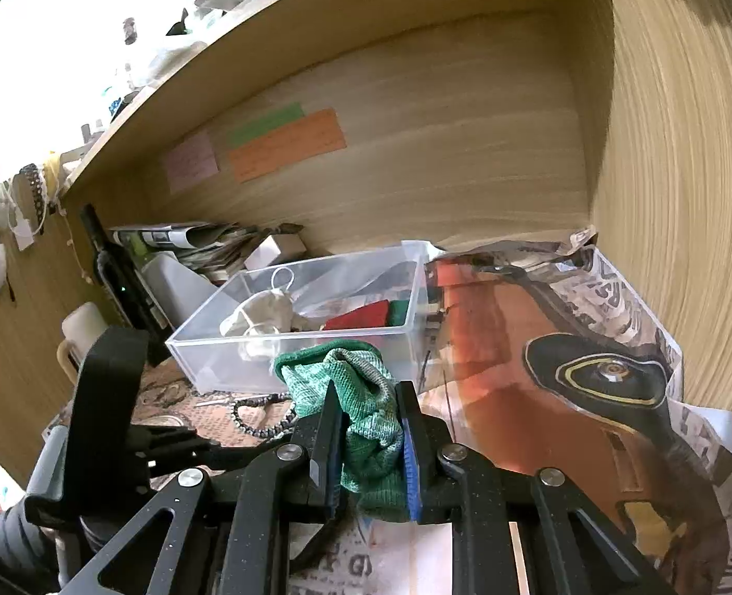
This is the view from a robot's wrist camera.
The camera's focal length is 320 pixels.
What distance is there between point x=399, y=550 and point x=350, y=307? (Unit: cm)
30.3 centimetres
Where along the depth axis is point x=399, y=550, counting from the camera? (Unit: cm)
12.9 centimetres
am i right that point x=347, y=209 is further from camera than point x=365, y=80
Yes
